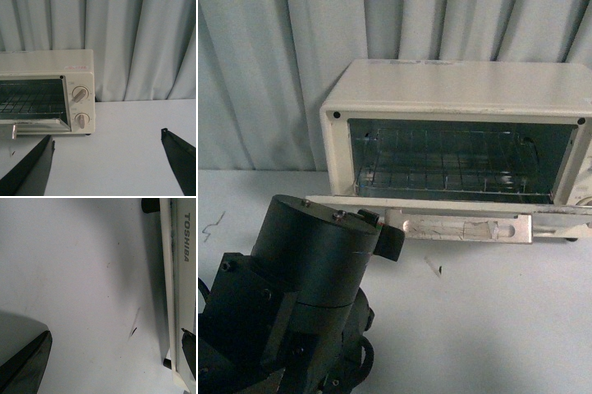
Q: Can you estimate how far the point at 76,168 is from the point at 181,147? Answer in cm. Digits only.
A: 34.1
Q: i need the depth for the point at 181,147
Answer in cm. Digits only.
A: 8.3
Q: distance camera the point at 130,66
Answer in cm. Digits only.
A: 55.3
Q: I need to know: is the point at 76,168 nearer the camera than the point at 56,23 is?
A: yes
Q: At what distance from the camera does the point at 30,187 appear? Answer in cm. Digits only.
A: 6.8
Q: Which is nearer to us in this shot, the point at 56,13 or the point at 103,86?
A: point at 56,13
